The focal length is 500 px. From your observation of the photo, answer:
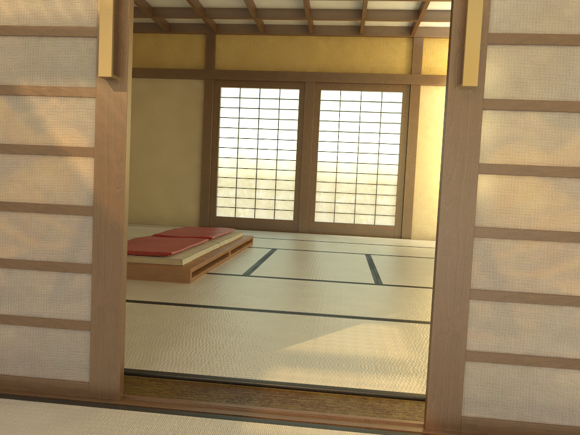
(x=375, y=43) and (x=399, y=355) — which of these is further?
(x=375, y=43)

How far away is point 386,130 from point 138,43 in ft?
13.0

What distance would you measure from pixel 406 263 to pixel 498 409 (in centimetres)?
344

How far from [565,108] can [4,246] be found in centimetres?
172

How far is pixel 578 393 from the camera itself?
1433mm

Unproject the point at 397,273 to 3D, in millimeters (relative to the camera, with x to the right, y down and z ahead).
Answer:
(897, 471, 4199)

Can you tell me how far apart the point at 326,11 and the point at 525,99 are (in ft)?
18.8

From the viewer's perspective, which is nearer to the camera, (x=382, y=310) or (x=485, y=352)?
(x=485, y=352)

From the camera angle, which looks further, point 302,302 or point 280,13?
point 280,13

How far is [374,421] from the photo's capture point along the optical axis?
1.52m

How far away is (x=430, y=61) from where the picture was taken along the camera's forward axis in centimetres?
720

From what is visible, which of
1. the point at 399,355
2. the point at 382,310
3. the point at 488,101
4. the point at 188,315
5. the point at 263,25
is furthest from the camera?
the point at 263,25

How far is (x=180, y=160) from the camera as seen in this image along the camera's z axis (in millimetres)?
7670

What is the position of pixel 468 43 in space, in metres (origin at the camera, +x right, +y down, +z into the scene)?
(0.48, -0.47, 1.36)

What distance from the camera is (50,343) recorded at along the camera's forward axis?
1.59m

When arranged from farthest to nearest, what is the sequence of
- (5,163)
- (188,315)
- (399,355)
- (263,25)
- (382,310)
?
1. (263,25)
2. (382,310)
3. (188,315)
4. (399,355)
5. (5,163)

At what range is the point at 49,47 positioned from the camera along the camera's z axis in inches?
60.4

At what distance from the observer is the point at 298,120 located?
7439 mm

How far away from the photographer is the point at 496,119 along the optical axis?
141 centimetres

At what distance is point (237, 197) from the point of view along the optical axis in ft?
25.0

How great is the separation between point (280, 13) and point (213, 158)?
90.3 inches

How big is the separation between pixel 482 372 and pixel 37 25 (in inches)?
66.5

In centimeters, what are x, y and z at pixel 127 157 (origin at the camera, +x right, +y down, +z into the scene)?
(-50, -18, 153)
